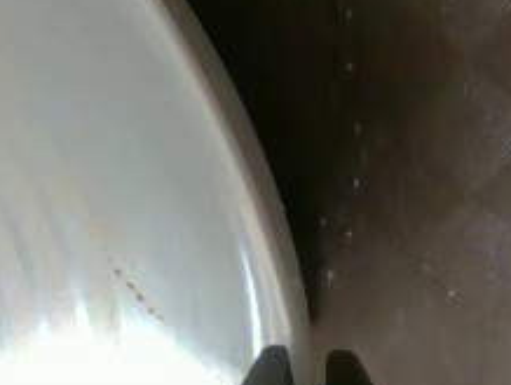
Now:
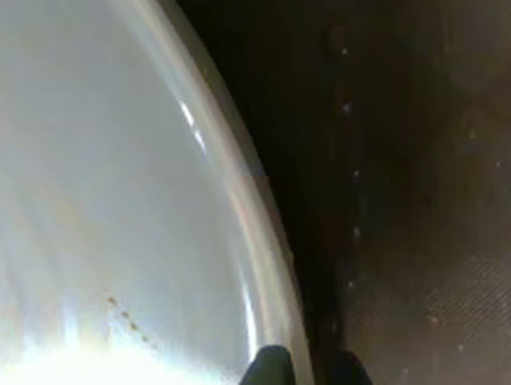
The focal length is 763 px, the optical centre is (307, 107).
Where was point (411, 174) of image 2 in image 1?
[408, 128]
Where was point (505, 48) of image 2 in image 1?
[496, 9]
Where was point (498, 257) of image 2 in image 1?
[487, 206]
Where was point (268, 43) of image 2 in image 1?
[277, 4]
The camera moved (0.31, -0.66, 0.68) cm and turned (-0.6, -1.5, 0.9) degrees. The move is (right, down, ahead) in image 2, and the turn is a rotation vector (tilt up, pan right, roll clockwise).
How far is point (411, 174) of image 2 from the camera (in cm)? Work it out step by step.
Match in image 1: (408, 128)
Lens distortion: small
With the camera's turn undone = (408, 128) rotated by (0.6, 1.5, -0.9) degrees = (429, 118)
Disparity in y = 118 - 174 = -56 px
Pixels from centre = 118 - 107 = 11 px
Depth = (focal length · move down - pixels from centre · move ahead) / disparity = (763 · (-0.66) - 11 · 0.68) / (-56) = (-503.58 - 7.48) / (-56) = -511.06 / (-56) = 9.1 cm
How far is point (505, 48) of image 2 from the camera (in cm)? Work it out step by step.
Match in image 1: (496, 9)
Lens distortion: small
With the camera's turn undone = (496, 9) rotated by (0.6, 1.5, -0.9) degrees = (516, -3)
Disparity in y = -3 - 48 = -51 px
Pixels from centre = -3 - 107 = -110 px
Depth = (focal length · move down - pixels from centre · move ahead) / disparity = (763 · (-0.66) - (-110) · 0.68) / (-51) = (-503.58 - (-74.8)) / (-51) = -428.78 / (-51) = 8.4 cm
